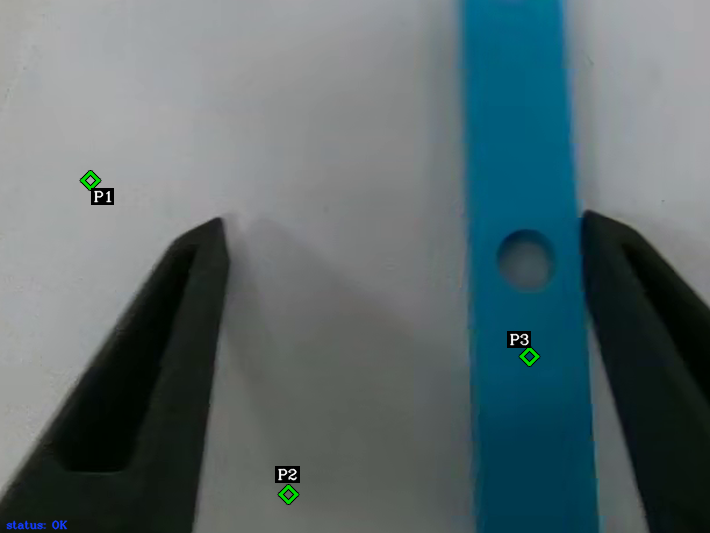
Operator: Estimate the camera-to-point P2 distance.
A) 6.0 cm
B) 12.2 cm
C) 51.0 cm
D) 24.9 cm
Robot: B
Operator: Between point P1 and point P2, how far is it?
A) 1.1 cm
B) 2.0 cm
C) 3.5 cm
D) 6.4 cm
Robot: D
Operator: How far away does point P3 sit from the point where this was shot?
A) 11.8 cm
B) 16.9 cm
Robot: A
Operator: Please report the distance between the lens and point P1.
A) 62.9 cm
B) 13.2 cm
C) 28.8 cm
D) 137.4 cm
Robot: B
